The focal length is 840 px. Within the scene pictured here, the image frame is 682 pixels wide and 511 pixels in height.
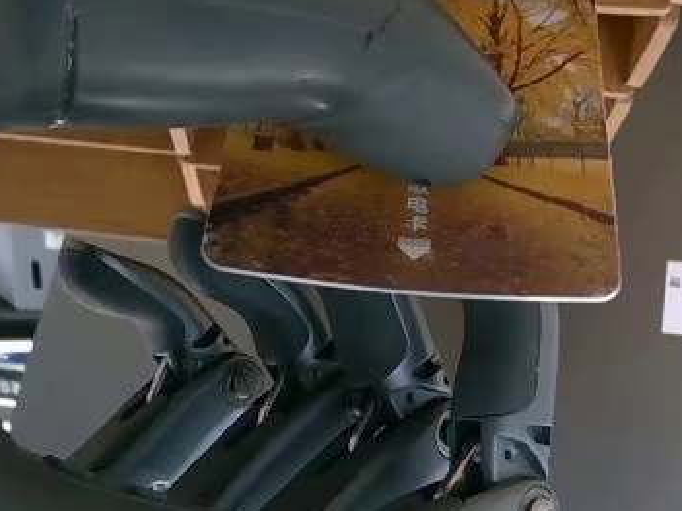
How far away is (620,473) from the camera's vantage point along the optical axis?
11.35 inches

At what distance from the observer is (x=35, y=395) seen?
0.386 meters

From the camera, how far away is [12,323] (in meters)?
1.525

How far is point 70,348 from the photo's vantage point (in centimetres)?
38.7

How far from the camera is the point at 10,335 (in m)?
1.498

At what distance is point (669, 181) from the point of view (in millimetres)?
321

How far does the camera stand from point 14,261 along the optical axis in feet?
5.100

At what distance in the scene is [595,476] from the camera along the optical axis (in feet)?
0.955

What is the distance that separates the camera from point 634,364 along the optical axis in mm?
300
